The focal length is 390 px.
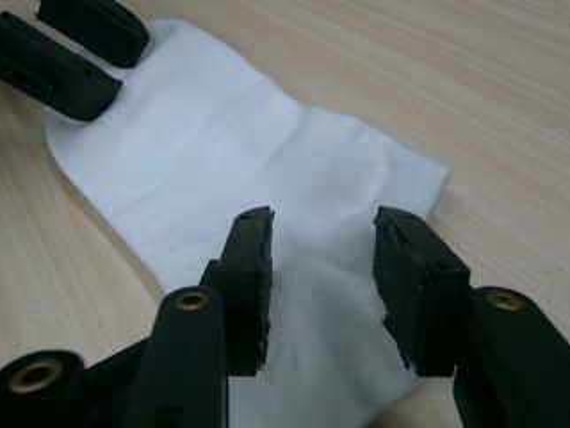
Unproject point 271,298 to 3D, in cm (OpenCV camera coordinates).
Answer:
(-0.3, 2.1, 9.5)

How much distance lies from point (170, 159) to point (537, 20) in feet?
0.553

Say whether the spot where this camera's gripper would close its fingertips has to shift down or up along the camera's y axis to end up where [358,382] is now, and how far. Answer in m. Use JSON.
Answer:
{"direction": "down", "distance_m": 0.031}

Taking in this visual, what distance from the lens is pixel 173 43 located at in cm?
16.6

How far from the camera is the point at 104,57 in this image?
16.9 cm

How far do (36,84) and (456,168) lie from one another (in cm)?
15.0

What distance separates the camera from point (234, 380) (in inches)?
3.42

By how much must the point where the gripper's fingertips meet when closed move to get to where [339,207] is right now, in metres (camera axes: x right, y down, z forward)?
(0.004, -0.008, -0.009)

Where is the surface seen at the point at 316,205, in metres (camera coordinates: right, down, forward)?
(0.009, -0.002, 0.106)

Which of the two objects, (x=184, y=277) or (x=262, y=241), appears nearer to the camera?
(x=262, y=241)

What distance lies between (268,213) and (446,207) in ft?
0.226

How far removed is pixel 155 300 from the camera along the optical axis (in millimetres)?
114

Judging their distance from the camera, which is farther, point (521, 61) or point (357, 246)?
point (521, 61)

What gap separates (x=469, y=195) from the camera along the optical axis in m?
0.129

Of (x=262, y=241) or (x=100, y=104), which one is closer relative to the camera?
(x=262, y=241)

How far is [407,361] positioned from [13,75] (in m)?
0.151

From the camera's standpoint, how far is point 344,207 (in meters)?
0.102

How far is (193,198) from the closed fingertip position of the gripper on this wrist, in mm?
43

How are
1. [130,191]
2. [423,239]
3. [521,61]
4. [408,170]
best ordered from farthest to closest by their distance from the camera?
[521,61] > [130,191] > [408,170] > [423,239]

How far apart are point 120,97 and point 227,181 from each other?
0.224 feet

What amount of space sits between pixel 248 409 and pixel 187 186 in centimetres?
7.3

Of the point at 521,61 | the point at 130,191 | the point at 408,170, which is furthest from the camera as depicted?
the point at 521,61

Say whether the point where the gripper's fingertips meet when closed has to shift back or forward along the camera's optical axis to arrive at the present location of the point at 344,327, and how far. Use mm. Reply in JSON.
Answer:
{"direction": "back", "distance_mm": 24}

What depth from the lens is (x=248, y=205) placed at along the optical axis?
0.118 metres

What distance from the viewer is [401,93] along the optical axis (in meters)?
0.156

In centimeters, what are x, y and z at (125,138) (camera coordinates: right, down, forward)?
(-6.2, -3.0, 15.1)

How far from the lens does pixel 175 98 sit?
15.4 cm
